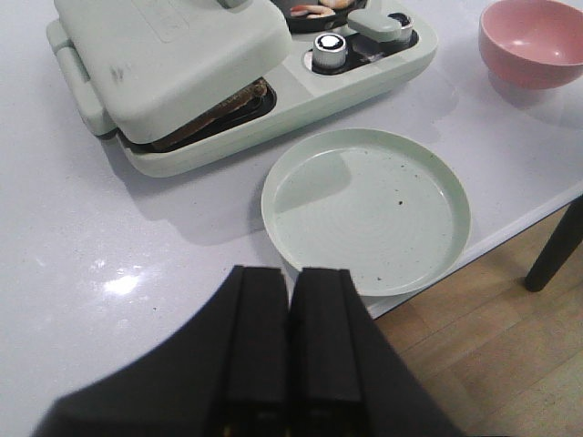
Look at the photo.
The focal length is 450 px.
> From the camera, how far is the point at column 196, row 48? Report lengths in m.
0.367
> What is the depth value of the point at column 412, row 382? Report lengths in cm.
7.5
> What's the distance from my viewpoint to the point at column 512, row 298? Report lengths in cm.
119.5
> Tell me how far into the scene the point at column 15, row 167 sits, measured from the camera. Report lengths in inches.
17.7
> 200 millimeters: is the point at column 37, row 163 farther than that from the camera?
Yep.
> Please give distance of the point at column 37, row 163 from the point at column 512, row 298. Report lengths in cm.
116.1
